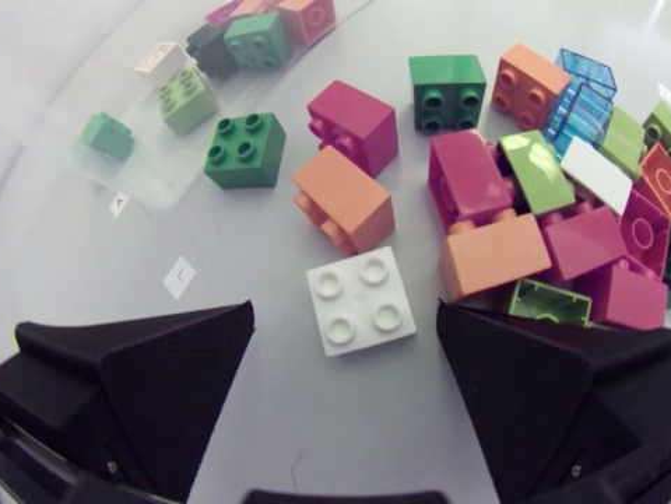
Between the surface at (489, 156) and the surface at (229, 454), which is at greater depth?
Answer: surface at (229, 454)
i need the depth for the white brick near (361, 300)
Report lengths in centimeters.
Answer: 10.5
Report the point-to-point distance between the surface at (178, 128) and the white brick near (361, 300). Report lengths in centimeters.
Answer: 12.0
Camera-wise, the surface at (558, 202) or the surface at (178, 128), which is closer?
Answer: surface at (558, 202)
Kindly provide the distance between the surface at (431, 340) and the surface at (330, 345). Report lengths in centimeters.
Answer: 4.0
From the surface at (171, 259), how far is the surface at (489, 156) (centimeters)?
Answer: 15.5
